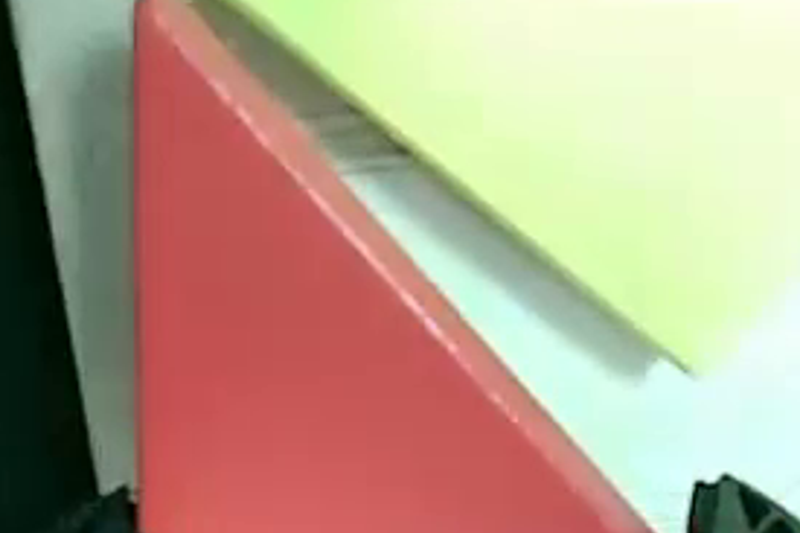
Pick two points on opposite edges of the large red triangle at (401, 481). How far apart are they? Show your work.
Real size ~ 4.3 cm
Edge pixels: (140, 485), (603, 478)
Apparent size = sqrt((603 - 140)**2 + (485 - 478)**2) = 463 px
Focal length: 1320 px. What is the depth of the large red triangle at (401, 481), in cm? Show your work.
Depth = focal length * real size / apparent size = 1320 * 4.3 / 463 = 12.3 cm
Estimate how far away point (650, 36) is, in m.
0.122
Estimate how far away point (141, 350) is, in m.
0.118
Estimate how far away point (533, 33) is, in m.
0.121
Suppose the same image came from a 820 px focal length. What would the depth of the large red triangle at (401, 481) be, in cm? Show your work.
Depth = focal length * real size / apparent size = 820 * 4.3 / 463 = 7.6 cm
